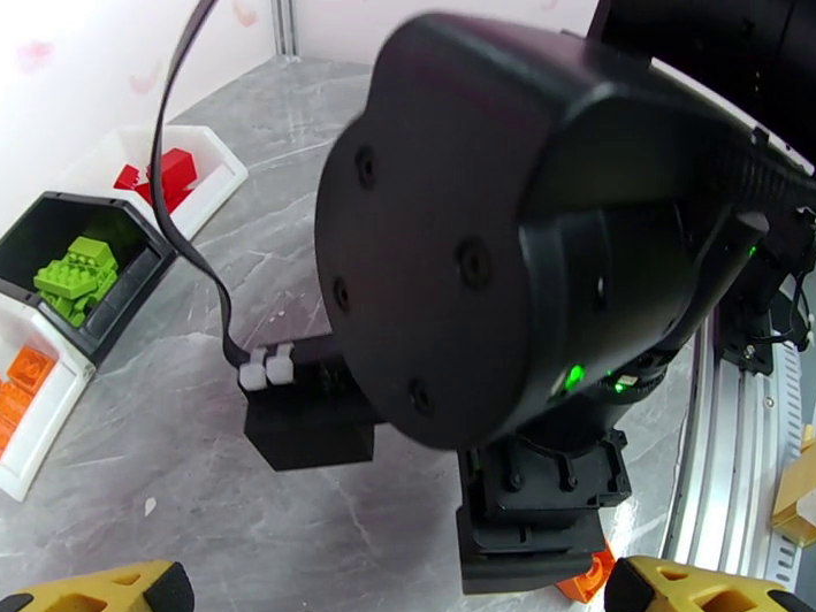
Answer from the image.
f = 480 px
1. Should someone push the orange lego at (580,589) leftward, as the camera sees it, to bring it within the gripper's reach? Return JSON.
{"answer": "yes"}
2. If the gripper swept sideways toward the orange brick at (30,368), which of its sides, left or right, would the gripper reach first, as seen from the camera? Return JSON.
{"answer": "right"}
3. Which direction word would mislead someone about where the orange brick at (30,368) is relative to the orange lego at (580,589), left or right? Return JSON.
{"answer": "right"}
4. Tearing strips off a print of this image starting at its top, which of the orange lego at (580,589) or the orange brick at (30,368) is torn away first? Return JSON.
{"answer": "the orange brick"}
